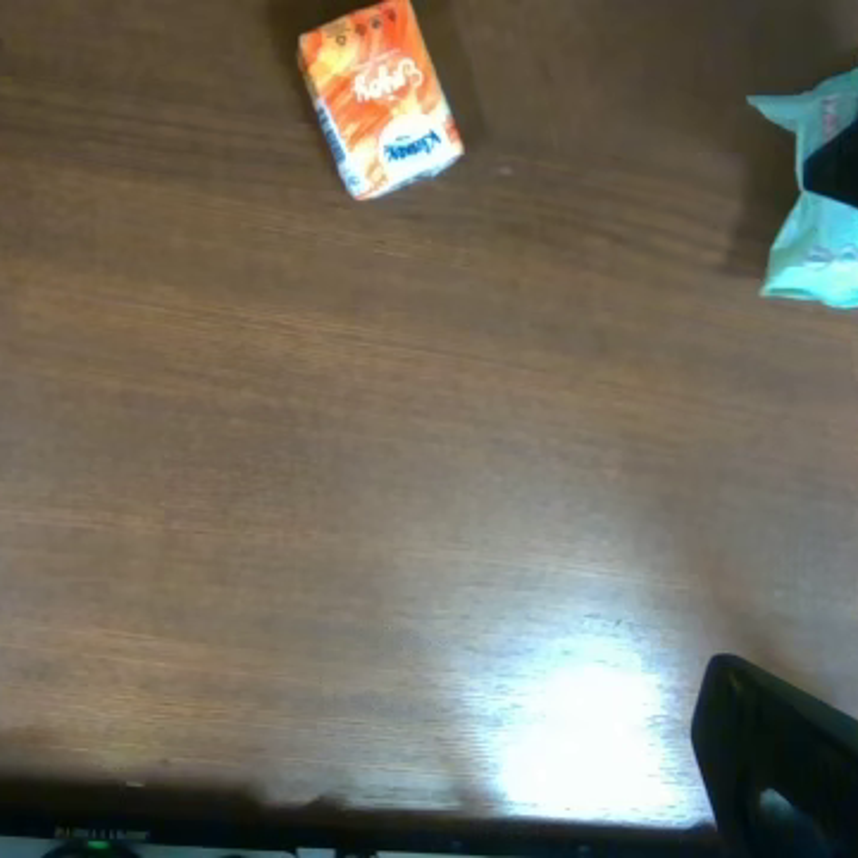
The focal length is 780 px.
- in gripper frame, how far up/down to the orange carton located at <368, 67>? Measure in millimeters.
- 66 mm up.
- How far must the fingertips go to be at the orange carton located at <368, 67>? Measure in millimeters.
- About 313 mm.
